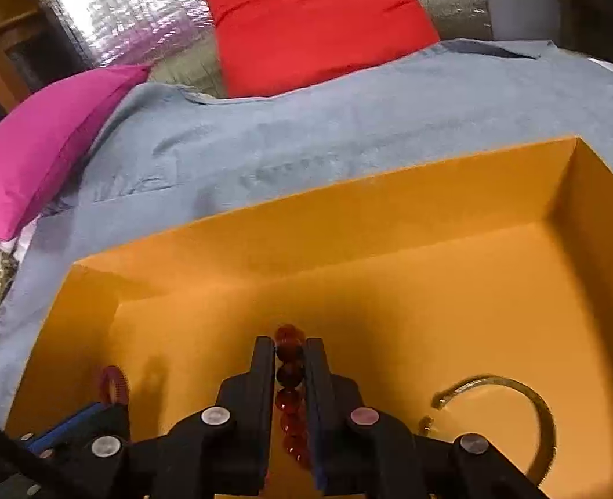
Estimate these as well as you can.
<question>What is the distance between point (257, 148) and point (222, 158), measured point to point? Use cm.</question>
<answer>~4.2 centimetres.</answer>
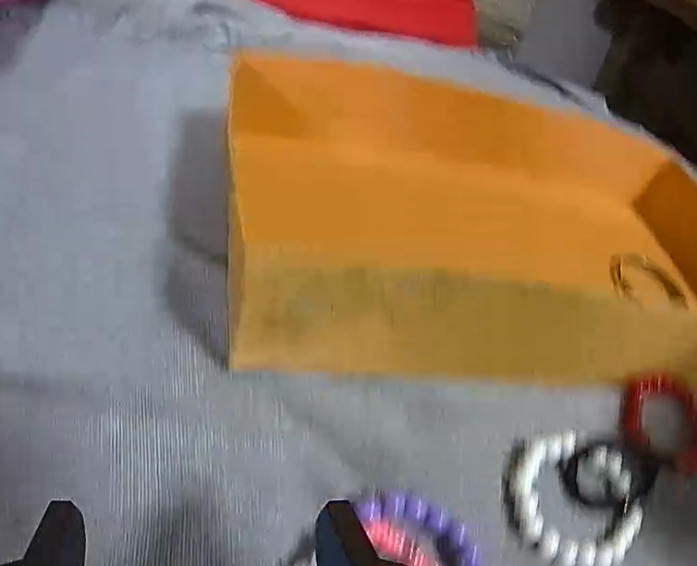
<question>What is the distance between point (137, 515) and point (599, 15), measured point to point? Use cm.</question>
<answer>~126.0 centimetres.</answer>
